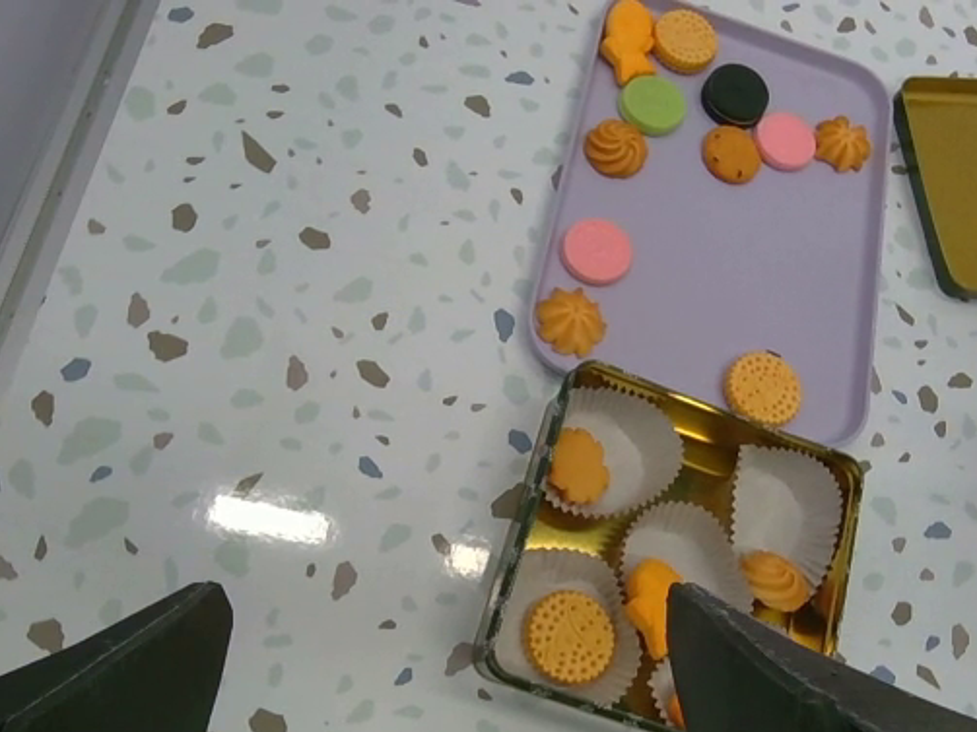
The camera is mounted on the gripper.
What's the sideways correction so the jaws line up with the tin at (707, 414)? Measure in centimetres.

For the tin at (707, 414): 13.0 cm to the right.

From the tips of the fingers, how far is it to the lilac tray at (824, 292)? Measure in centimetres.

44.1 cm, roughly.

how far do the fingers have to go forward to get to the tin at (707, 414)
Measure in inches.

Roughly 8.5 in ahead of the tips.

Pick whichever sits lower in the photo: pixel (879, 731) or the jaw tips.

In the photo, pixel (879, 731) appears lower than the jaw tips.

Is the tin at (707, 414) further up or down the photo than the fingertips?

In the photo, the tin at (707, 414) appears further up.

